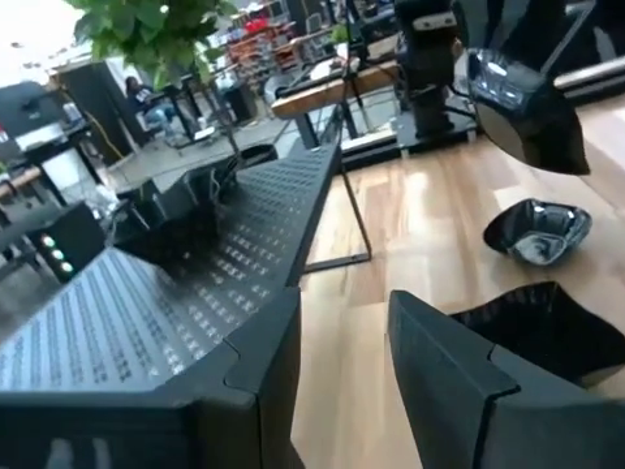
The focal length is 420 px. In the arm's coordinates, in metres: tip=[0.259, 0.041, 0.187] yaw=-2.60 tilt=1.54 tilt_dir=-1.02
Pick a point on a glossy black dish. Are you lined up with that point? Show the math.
Glossy black dish: pixel (538, 229)
Spot straight below the gripper: below the picture
Offset right in the picture ≈ 0.160 m
Offset up in the picture ≈ 0.280 m
Picture right, in the arm's axes = (cos(yaw), sin(yaw)) = (cos(-2.60), sin(-2.60)) = (-0.857, -0.516)
Picture up, in the arm's axes = (-sin(yaw), cos(yaw)) = (0.516, -0.857)
Move = offset right · picture right + offset up · picture up = 0.160 · (-0.857, -0.516) + 0.280 · (0.516, -0.857) = (0.007, -0.323) m
Goal = tip + move = (0.259, 0.041) + (0.007, -0.323) = (0.266, -0.282) m
Distance to move = √(0.007² + (-0.323)²) = 0.323 m
Lined up (within 0.02 m)? 0.323 ≥ 0.02, so no
